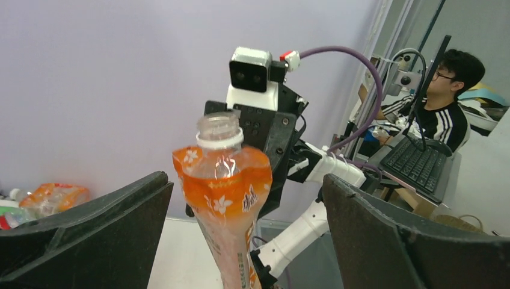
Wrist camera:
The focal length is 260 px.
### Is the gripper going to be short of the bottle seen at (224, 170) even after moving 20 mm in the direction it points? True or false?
false

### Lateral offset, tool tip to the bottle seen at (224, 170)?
left: 13 mm

